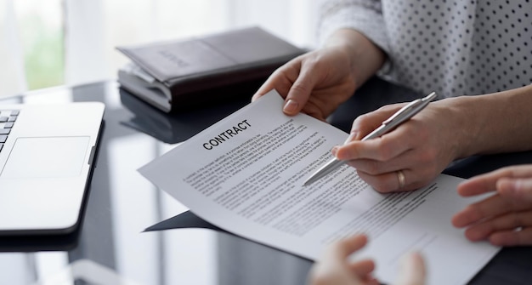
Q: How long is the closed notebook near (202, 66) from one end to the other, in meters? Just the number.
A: 0.197
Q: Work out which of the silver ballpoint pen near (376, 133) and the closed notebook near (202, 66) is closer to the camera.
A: silver ballpoint pen
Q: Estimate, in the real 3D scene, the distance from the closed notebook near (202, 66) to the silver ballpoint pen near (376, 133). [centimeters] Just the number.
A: 26.3
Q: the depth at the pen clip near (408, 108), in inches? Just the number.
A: 35.7
